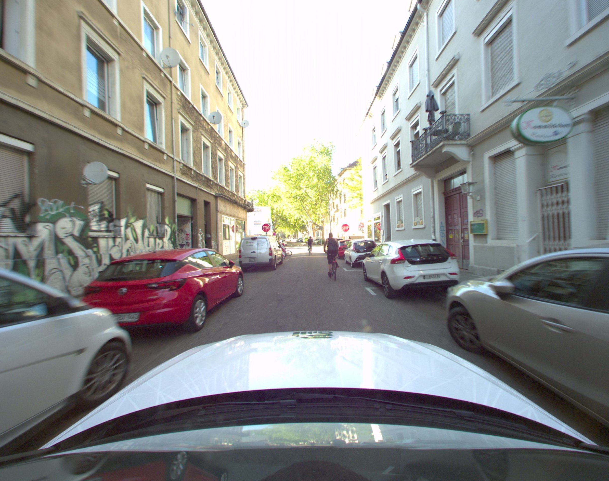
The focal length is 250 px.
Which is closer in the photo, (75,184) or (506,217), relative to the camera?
(75,184)

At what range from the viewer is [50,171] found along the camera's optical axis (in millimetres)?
6092

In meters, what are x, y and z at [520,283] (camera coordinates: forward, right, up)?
(2.52, 2.23, -0.44)

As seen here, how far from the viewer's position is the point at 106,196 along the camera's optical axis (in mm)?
7959

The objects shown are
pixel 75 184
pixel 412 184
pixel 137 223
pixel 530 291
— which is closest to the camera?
pixel 530 291

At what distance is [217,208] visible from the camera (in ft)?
54.6

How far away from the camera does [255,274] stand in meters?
11.4

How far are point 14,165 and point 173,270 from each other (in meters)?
4.87

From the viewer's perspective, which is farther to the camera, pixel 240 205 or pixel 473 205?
pixel 240 205

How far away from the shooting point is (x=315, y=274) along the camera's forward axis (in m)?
10.6

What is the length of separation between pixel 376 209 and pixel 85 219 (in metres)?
18.6

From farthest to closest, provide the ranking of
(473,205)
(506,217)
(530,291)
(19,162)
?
(473,205), (506,217), (19,162), (530,291)

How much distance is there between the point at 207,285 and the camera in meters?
4.86

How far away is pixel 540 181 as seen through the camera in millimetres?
6294

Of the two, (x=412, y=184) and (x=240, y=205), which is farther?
(x=240, y=205)

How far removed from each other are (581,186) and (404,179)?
9223 millimetres

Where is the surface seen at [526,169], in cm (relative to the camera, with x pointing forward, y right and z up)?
(631, 578, 183)

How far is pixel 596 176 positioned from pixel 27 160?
12344 millimetres

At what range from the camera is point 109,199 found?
8089mm

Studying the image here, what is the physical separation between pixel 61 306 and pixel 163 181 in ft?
32.7

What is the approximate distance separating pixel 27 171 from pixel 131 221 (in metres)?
3.15

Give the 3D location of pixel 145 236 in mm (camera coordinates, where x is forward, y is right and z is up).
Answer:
(9496, -6035, 156)

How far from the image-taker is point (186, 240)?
1379 centimetres
